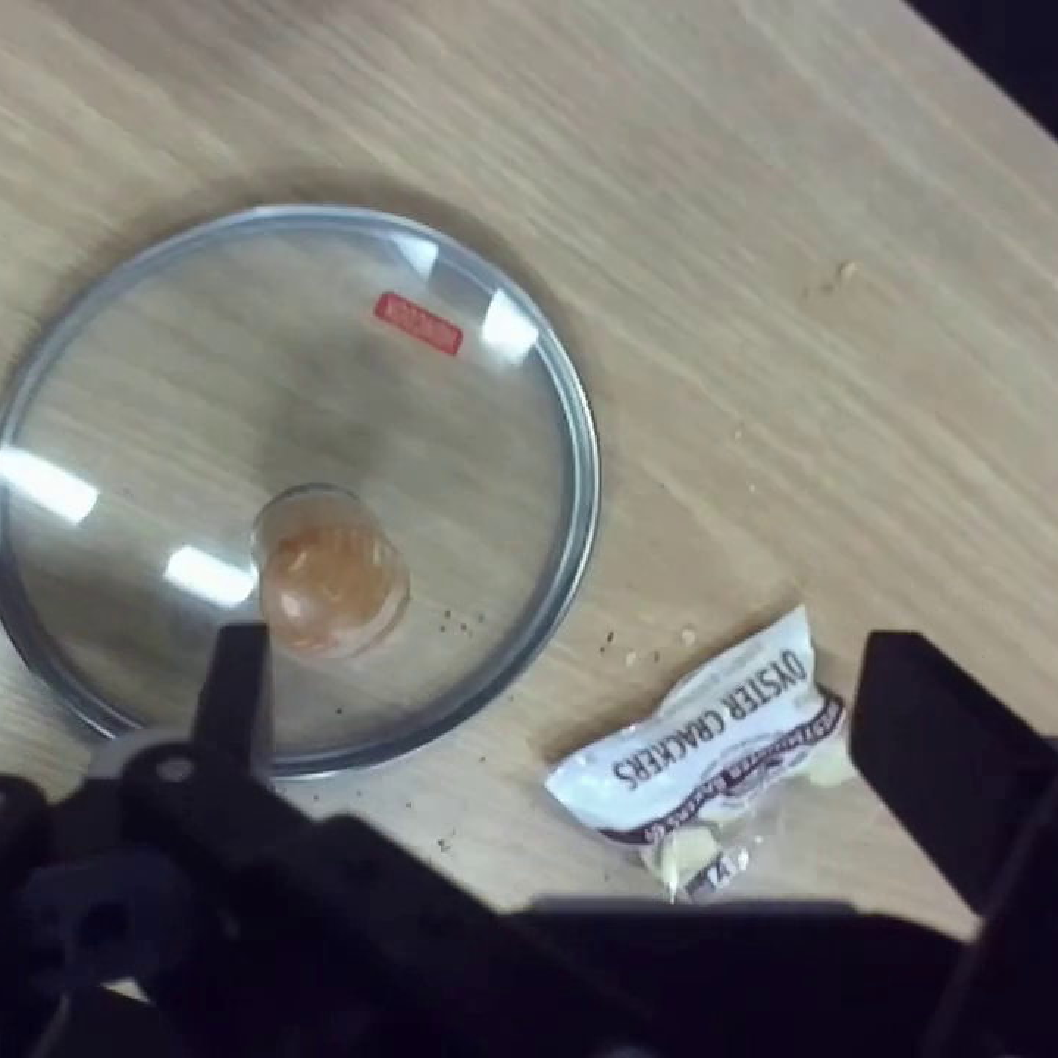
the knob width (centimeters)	3.5
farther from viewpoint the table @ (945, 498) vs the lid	table
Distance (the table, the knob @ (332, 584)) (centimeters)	22.4
